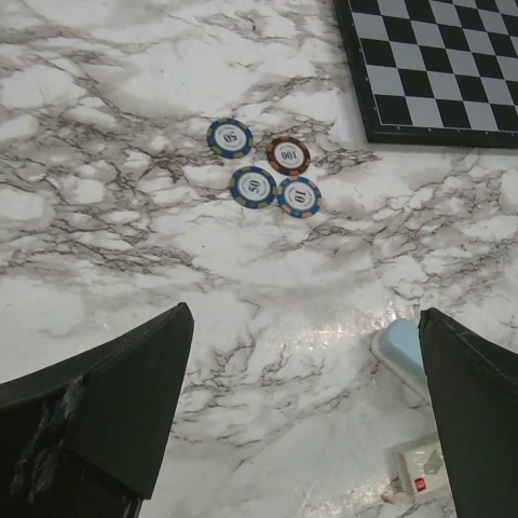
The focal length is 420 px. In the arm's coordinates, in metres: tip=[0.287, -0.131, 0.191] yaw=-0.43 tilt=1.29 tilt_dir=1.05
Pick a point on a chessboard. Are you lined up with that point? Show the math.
Chessboard: at (450, 72)
Where the gripper would land if lowered straight down: (238, 380)
Offset right in the image ≈ 0.199 m
Offset up in the image ≈ 0.330 m
Image right, in the arm's axes = (cos(yaw), sin(yaw)) = (cos(-0.43), sin(-0.43)) = (0.909, -0.417)
Image up, in the arm's axes = (-sin(yaw), cos(yaw)) = (0.417, 0.909)
Move = offset right × image right + offset up × image up = 0.199 × (0.909, -0.417) + 0.330 × (0.417, 0.909) = (0.319, 0.217) m
Goal = tip + move = (0.287, -0.131) + (0.319, 0.217) = (0.606, 0.086) m
Length of the move = √(0.319² + 0.217²) = 0.386 m
Lined up (within 0.02 m)? 0.386 ≥ 0.02, so no
